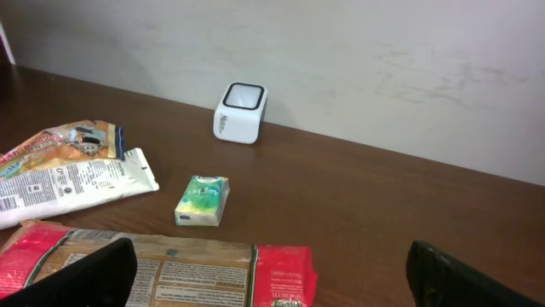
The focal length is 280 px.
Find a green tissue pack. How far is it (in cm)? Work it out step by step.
Location: (201, 205)
Edge pixels: (181, 200), (225, 201)
Size in pixels = sqrt((225 - 181)^2 + (201 - 200)^2) = 44 px
Physical size ≈ 5.5 cm
Depth = focal length * physical size / size in pixels = 280 * 5.5 / 44 = 35.0 cm
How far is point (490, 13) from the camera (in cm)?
45.7
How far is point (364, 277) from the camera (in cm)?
30.2
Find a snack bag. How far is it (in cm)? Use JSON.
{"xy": [86, 140], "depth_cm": 37.4}
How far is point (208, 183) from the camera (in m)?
0.364
